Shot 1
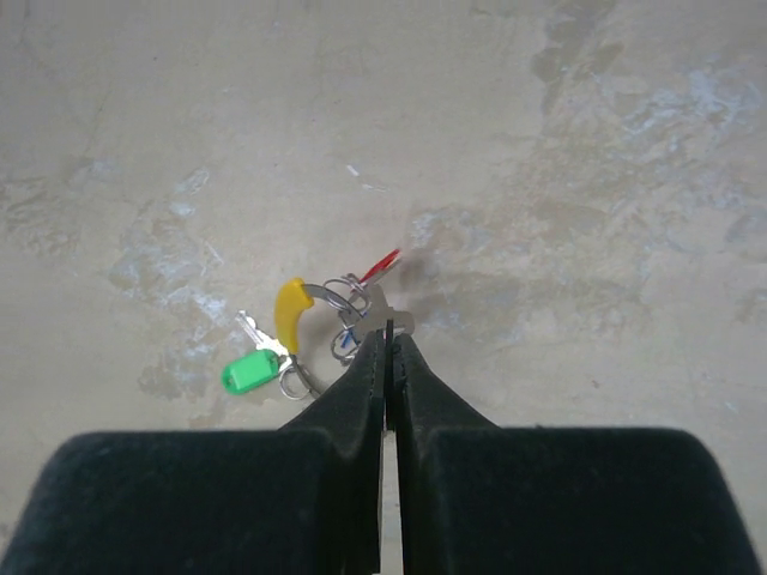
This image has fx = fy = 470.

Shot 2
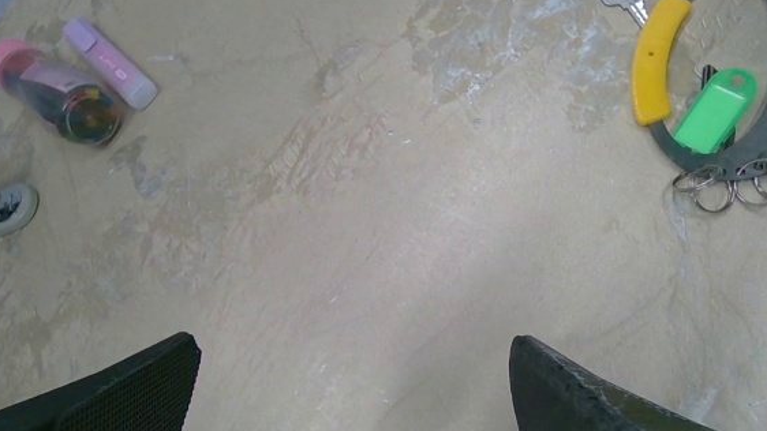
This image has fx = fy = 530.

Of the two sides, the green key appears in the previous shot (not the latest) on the left.
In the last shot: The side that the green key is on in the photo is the right.
